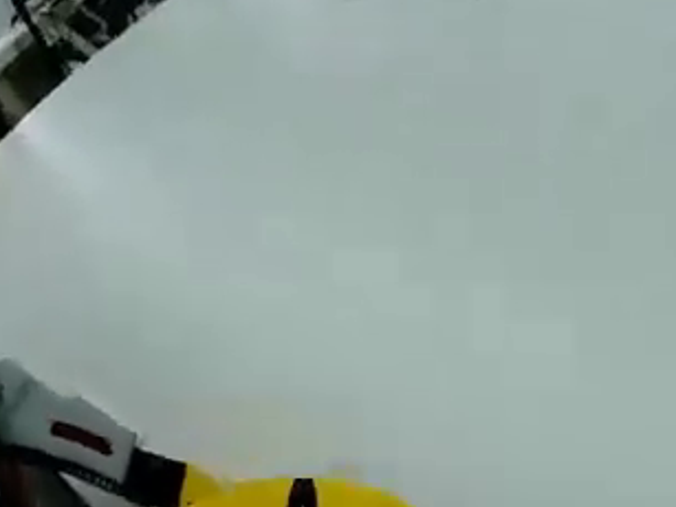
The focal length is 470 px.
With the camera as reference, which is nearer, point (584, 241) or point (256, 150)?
point (584, 241)

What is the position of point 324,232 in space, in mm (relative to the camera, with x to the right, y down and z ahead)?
(-8, -13, 284)

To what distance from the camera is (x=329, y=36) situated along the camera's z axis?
46.6 centimetres

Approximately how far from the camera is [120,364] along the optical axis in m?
0.26

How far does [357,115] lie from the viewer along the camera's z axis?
35.3 centimetres

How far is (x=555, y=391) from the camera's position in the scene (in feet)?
0.62

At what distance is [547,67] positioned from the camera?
337 millimetres

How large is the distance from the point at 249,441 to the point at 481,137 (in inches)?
9.42

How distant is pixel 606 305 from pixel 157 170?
358mm

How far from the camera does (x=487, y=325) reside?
218 mm

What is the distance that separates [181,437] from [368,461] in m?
0.10

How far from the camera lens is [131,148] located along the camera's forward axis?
0.42m

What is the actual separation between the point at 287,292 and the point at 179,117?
0.27 m

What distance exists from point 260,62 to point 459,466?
1.425ft

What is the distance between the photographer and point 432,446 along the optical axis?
0.619ft

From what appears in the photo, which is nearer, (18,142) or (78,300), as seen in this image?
(78,300)

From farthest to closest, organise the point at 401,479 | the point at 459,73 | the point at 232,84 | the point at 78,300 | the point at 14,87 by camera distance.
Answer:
1. the point at 14,87
2. the point at 232,84
3. the point at 459,73
4. the point at 78,300
5. the point at 401,479

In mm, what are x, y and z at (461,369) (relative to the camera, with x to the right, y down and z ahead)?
(58, 54, 208)

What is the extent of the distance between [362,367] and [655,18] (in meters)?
0.46

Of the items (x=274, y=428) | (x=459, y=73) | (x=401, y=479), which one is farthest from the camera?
(x=459, y=73)

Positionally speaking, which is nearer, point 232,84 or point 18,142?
point 232,84

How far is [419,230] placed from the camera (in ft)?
0.87

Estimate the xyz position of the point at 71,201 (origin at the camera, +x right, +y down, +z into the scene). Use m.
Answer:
(-0.257, -0.051, 0.396)
